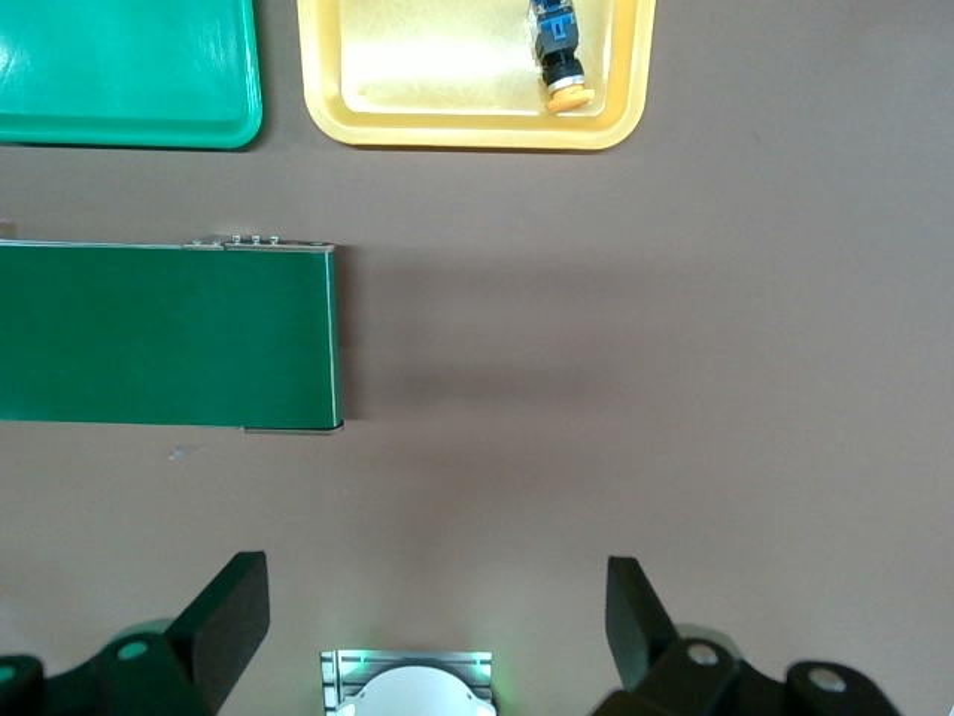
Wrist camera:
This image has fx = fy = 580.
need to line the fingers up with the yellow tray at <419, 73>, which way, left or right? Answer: left
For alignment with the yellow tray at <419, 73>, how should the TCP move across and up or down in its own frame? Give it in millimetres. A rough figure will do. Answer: 35 mm left and 254 mm up
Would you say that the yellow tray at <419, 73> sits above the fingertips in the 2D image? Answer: yes
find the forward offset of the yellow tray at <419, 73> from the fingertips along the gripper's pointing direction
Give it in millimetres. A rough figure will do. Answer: 330 mm
